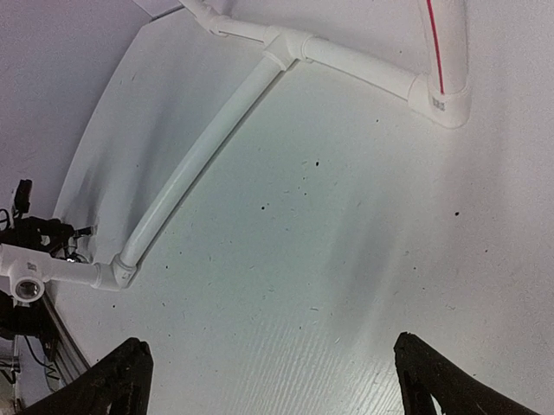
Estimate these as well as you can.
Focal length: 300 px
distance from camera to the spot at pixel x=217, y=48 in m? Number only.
0.407

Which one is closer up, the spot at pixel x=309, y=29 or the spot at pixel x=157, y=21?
spot at pixel x=309, y=29

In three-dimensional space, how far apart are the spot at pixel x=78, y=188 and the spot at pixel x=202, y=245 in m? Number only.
0.416

